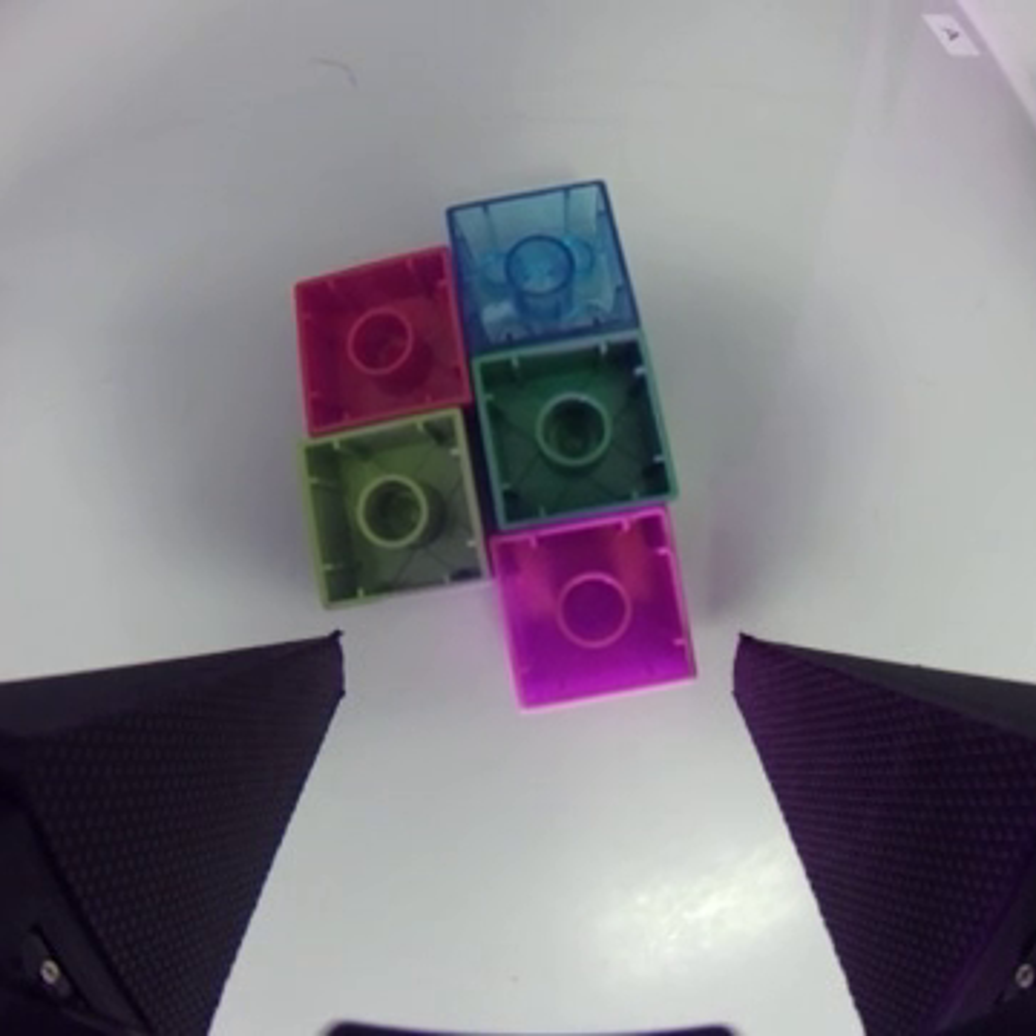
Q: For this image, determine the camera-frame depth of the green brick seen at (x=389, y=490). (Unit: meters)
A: The green brick seen at (x=389, y=490) sits about 0.118 m away.
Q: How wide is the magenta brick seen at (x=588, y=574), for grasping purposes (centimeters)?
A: Around 3.1 cm, I'd say.
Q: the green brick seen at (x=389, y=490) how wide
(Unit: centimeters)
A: Probably around 3.1 cm.
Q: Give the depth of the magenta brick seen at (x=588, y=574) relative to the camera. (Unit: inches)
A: It's roughly 4.4 in from the lens.
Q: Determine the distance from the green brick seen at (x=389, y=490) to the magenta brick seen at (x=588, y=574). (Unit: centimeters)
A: Just about 3.9 cm.
